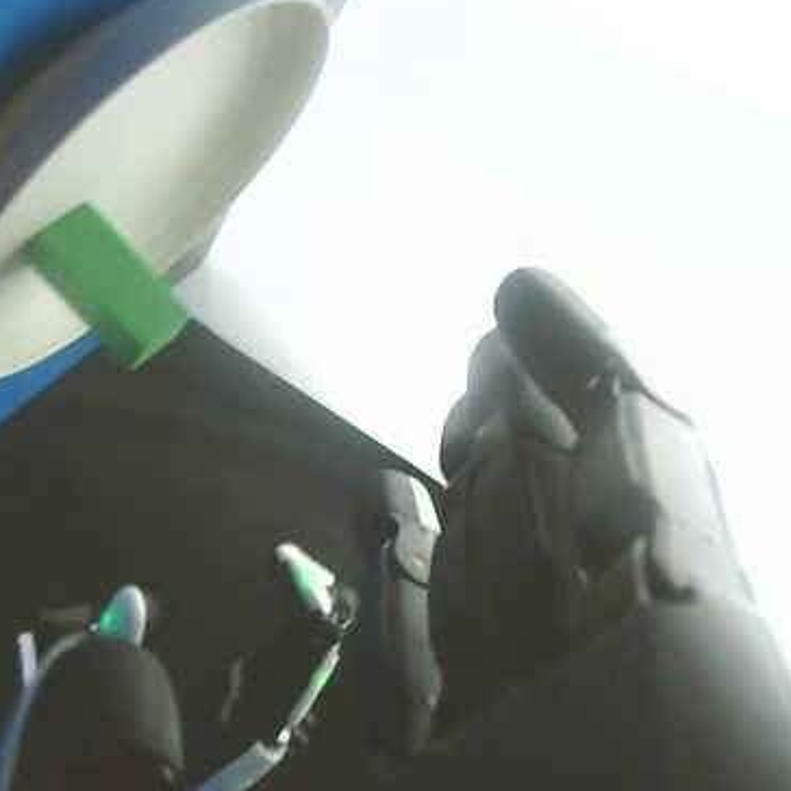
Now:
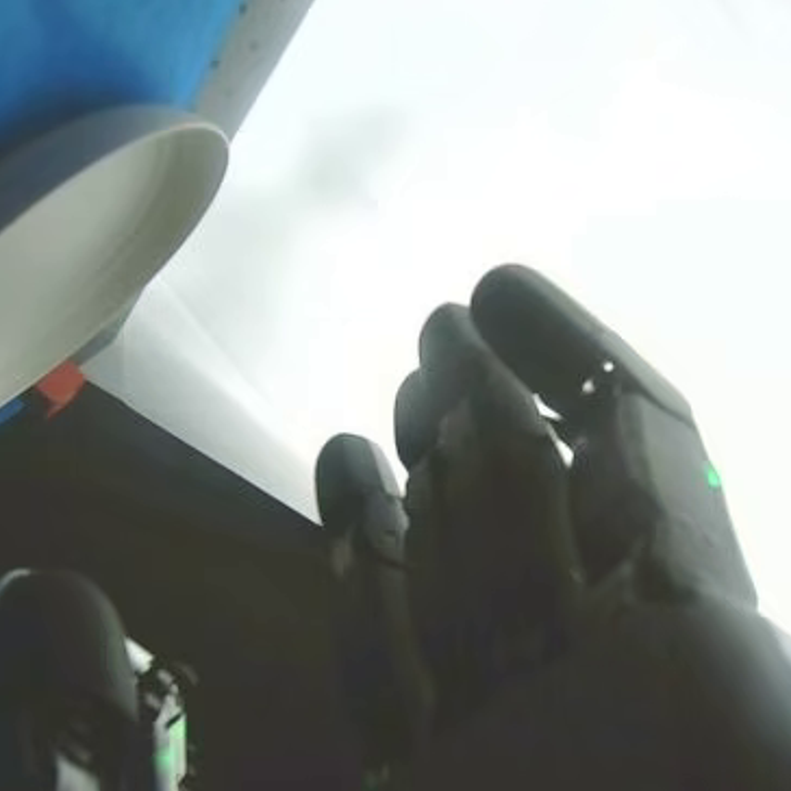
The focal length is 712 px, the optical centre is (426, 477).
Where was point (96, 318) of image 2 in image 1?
[190, 231]
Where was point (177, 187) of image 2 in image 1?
[272, 83]
